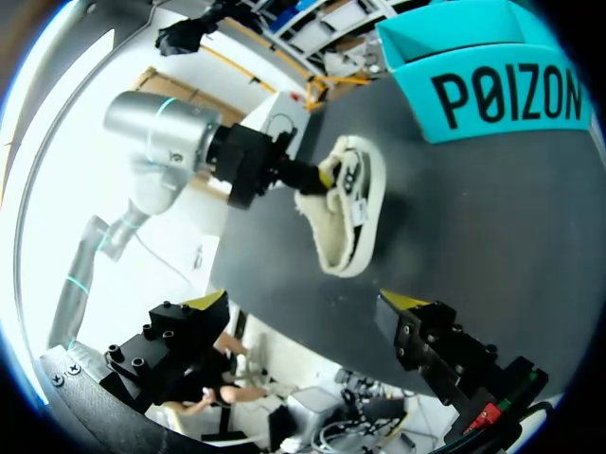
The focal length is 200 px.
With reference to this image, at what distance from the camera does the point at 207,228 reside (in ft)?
5.002

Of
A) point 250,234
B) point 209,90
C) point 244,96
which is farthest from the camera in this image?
point 244,96

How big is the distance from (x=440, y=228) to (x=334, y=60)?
2.528 meters

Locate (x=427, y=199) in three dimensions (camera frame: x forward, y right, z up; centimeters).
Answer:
(25.8, 18.5, 3.8)

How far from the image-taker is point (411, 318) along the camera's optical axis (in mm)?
67

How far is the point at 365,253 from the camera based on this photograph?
0.285 m

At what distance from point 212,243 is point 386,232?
1.294m

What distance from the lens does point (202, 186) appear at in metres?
1.414

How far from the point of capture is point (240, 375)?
1329 millimetres

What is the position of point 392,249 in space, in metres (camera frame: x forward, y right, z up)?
(0.277, 0.132, -0.037)

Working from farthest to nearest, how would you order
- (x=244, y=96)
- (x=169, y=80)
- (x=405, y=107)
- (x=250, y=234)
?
(x=244, y=96), (x=169, y=80), (x=250, y=234), (x=405, y=107)

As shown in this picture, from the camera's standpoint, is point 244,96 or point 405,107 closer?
point 405,107

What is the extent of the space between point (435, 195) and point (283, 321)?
0.367m

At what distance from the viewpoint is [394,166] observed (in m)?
0.321

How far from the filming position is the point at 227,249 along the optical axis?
72.4 cm

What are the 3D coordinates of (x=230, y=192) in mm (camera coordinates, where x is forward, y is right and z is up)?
(216, -82, 36)

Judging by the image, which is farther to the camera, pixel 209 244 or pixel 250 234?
pixel 209 244

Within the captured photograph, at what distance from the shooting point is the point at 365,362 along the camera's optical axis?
0.764ft

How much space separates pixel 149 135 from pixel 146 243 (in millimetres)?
1426

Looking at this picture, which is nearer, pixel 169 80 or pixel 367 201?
pixel 367 201

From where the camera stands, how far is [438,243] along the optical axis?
22.6 cm

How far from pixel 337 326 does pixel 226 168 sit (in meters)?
0.289

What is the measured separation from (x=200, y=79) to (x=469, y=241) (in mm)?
2224
